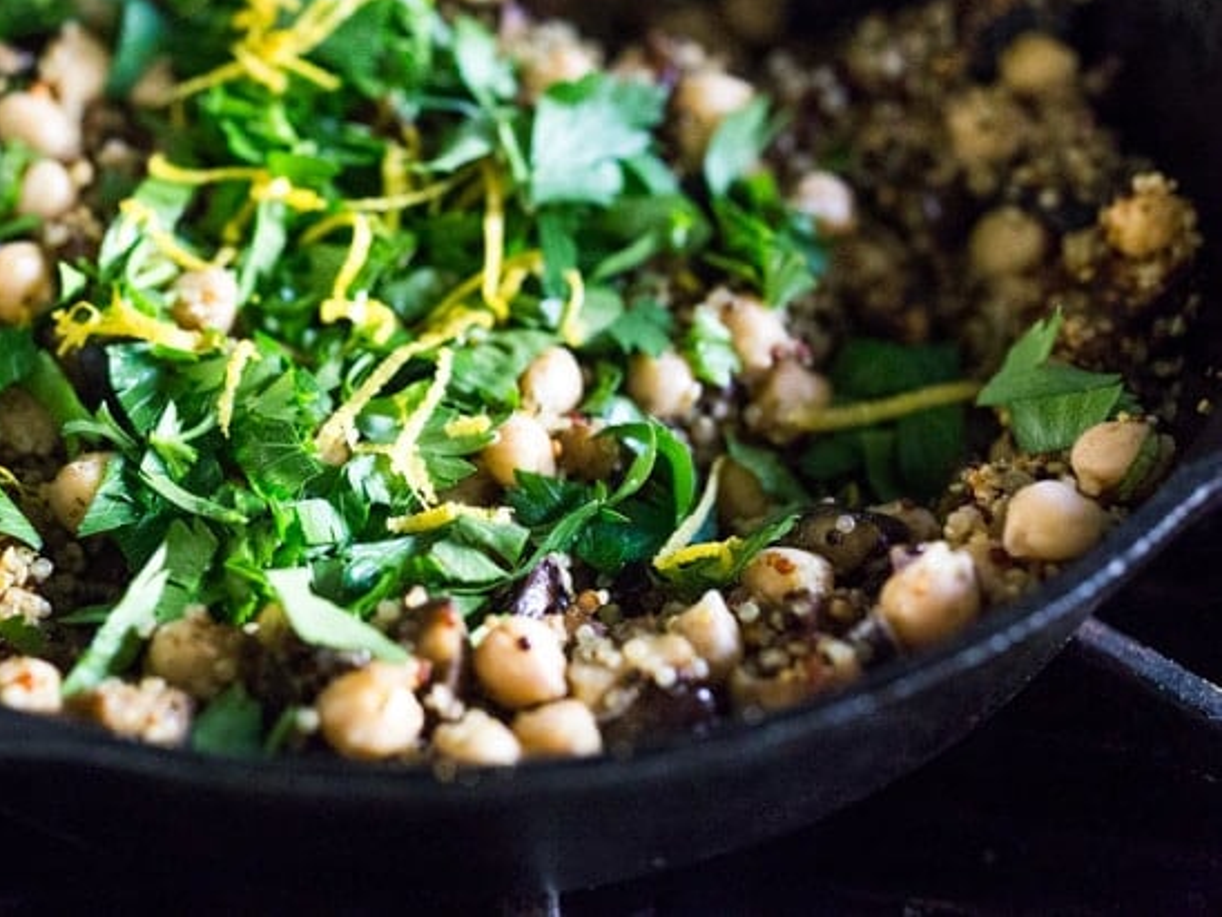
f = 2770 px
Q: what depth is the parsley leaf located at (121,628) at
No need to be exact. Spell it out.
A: thirty-five centimetres
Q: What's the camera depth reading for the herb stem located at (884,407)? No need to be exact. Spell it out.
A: forty centimetres
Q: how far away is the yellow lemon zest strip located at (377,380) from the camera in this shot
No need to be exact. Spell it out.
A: thirty-seven centimetres
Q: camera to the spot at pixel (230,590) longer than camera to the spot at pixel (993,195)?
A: no
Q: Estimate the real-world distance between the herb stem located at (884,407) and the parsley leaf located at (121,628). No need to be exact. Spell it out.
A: twelve centimetres
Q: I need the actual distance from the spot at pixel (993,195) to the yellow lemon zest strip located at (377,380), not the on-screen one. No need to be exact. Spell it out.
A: eleven centimetres
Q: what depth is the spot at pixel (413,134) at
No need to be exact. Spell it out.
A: forty-one centimetres
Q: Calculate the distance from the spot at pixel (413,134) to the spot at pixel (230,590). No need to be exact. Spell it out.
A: nine centimetres
